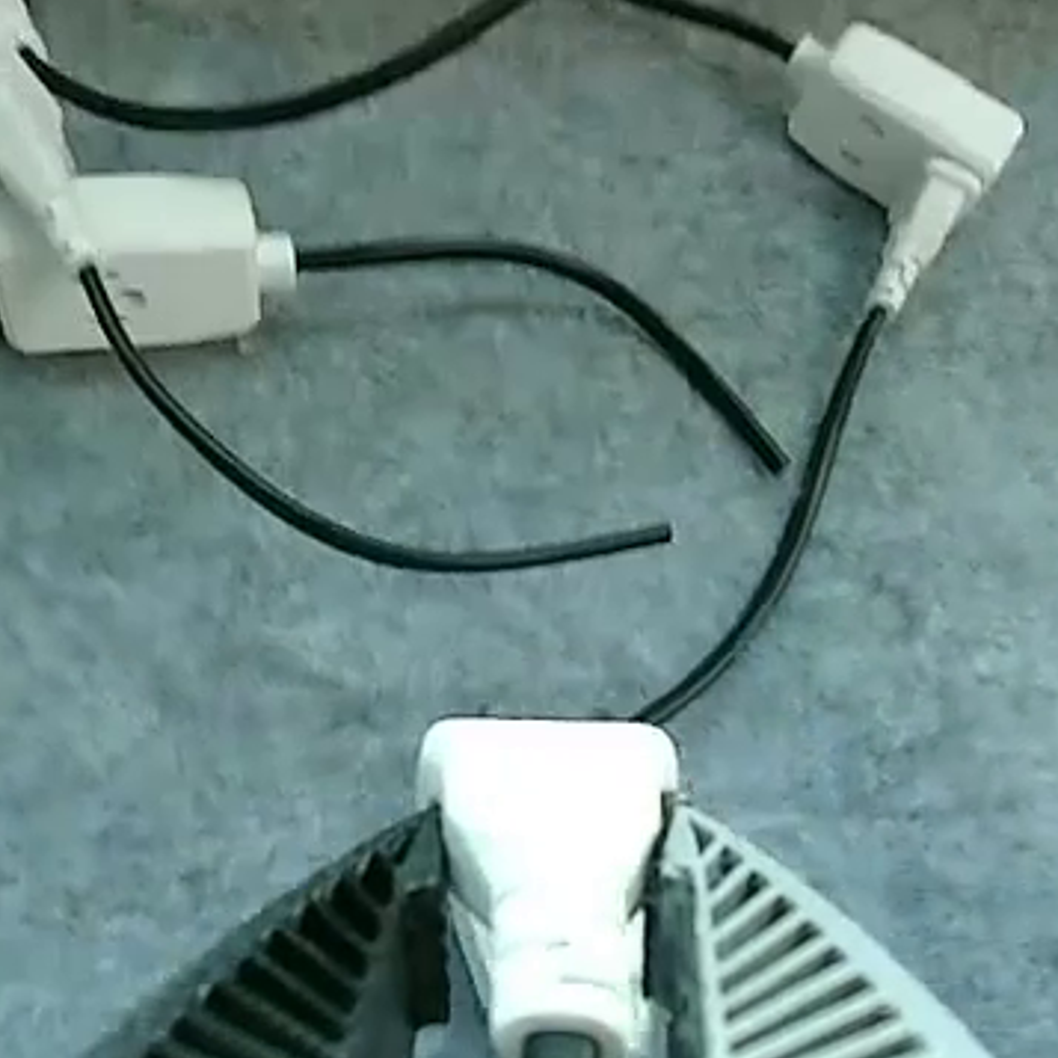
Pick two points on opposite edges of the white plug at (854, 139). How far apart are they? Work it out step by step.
Actual size ≈ 5.1 cm
Endpoints: (794, 95), (961, 219)
Size in pixels = √((961 - 794)² + (219 - 95)²) = 208 px
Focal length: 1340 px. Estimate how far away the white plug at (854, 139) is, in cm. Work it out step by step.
Distance from the camera = focal length · actual size / size in pixels = 1340 · 5.1 / 208 = 32.9 cm
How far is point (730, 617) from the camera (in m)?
0.274
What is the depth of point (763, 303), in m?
0.311
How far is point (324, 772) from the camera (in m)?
0.242
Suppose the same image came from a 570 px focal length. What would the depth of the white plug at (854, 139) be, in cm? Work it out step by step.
Distance from the camera = focal length · actual size / size in pixels = 570 · 5.1 / 208 = 14.0 cm
